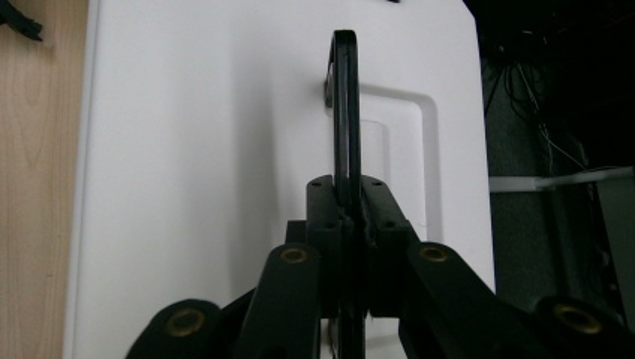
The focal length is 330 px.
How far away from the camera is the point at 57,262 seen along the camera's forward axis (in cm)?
24.5

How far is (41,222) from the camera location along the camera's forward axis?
245mm

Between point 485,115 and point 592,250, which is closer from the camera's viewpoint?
point 485,115

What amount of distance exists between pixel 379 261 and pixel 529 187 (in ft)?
5.370

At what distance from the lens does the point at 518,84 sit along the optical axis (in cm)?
152.7

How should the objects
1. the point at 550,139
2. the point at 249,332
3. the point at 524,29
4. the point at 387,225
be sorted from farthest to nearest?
1. the point at 550,139
2. the point at 524,29
3. the point at 387,225
4. the point at 249,332

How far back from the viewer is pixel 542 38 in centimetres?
140.6

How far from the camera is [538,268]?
1417 mm

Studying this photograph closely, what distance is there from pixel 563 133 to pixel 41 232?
6.537 ft

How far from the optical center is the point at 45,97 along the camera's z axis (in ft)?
0.852

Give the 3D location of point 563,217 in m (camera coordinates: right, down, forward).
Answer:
(1.185, 0.185, 1.550)

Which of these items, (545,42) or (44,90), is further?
(545,42)

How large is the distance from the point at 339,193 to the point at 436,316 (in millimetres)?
45

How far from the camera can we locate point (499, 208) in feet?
4.462

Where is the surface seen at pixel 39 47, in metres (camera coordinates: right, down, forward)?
(-0.225, -0.108, 0.263)

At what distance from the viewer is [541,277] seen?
4.654 ft

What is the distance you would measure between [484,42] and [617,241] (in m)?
0.947

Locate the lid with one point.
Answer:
(210, 150)
